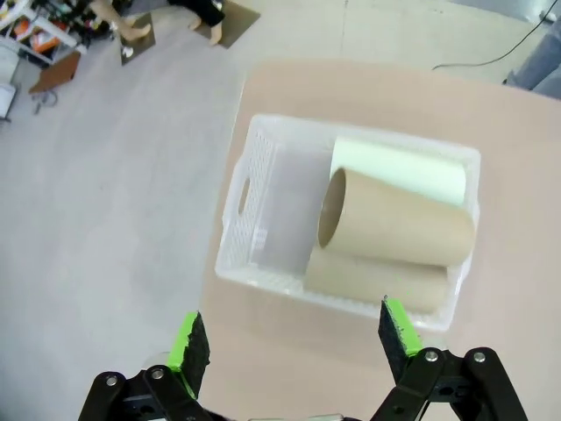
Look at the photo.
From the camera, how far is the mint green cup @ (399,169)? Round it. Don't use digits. Forty centimetres.
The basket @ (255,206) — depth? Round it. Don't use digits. Forty-eight centimetres.
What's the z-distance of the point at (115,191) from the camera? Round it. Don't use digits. One hundred fifty-eight centimetres.
